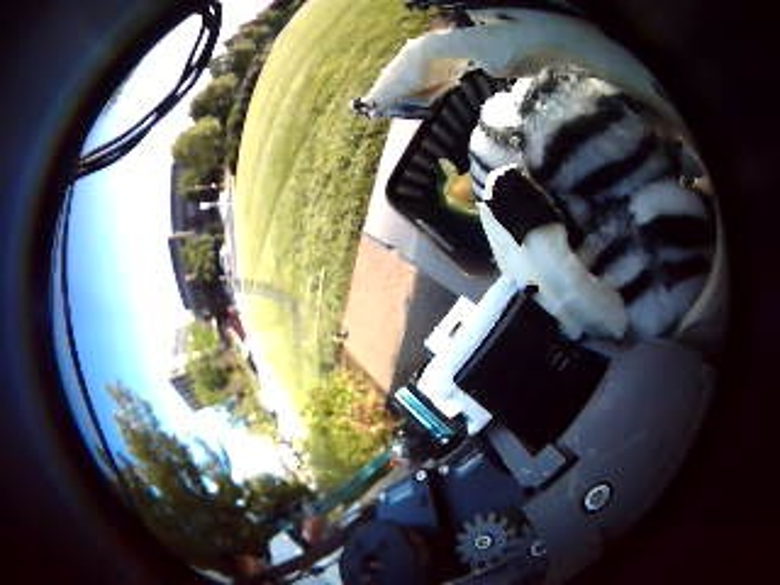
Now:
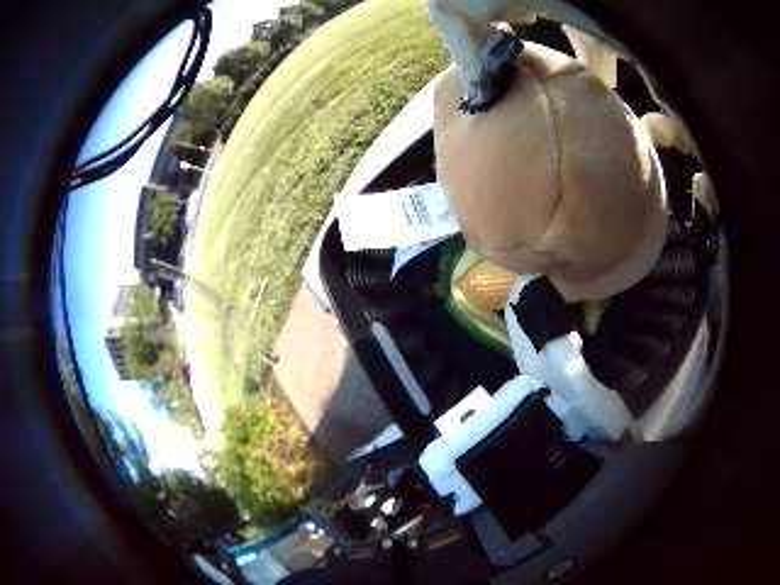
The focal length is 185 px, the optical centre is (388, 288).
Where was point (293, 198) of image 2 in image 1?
[327, 196]
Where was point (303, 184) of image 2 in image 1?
[332, 181]
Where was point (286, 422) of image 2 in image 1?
[363, 390]
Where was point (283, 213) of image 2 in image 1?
[322, 210]
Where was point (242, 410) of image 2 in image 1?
[323, 387]
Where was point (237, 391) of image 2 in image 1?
[313, 378]
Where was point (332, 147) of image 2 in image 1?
[347, 144]
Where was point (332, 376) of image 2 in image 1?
[397, 331]
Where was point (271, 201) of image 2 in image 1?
[307, 205]
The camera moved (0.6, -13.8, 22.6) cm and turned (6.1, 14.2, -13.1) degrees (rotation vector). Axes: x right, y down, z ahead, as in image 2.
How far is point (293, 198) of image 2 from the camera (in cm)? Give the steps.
Match in image 1: (327, 196)
Lens distortion: too large to triangulate
Estimated depth ≈ 136.1 cm
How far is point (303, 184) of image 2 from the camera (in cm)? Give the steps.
Match in image 1: (332, 181)
Lens distortion: too large to triangulate
Estimated depth ≈ 129.5 cm
